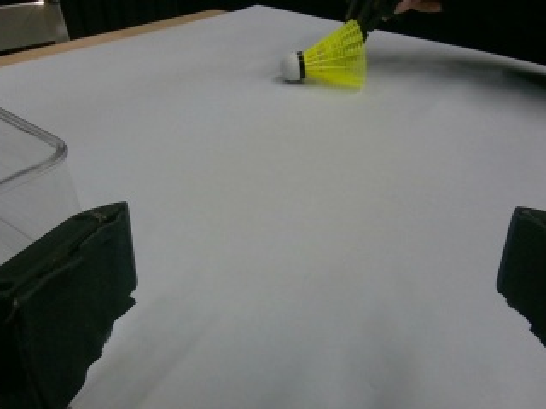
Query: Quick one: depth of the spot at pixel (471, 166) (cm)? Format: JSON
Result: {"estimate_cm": 27.7}
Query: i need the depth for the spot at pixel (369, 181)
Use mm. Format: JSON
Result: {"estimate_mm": 253}
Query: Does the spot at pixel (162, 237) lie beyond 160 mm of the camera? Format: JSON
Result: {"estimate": true}
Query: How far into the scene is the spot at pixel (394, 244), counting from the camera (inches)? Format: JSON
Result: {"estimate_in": 8.1}
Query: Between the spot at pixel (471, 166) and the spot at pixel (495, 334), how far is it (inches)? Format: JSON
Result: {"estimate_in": 6.0}
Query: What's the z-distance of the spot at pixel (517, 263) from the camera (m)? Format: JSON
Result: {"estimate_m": 0.082}
